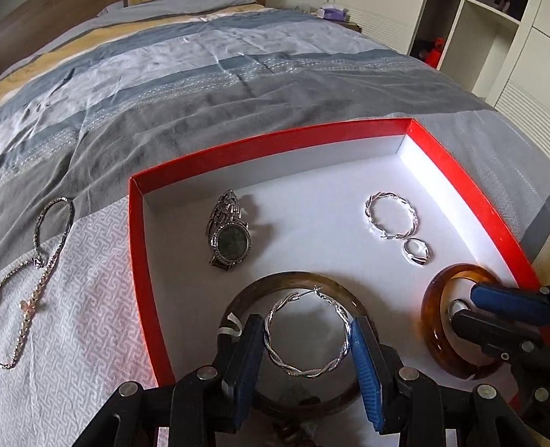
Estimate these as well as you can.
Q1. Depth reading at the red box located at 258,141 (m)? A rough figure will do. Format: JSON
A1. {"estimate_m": 0.16}

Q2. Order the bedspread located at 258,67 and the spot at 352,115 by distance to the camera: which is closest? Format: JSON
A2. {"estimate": "spot at 352,115"}

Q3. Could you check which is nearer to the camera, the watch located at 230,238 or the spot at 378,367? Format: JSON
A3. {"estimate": "spot at 378,367"}

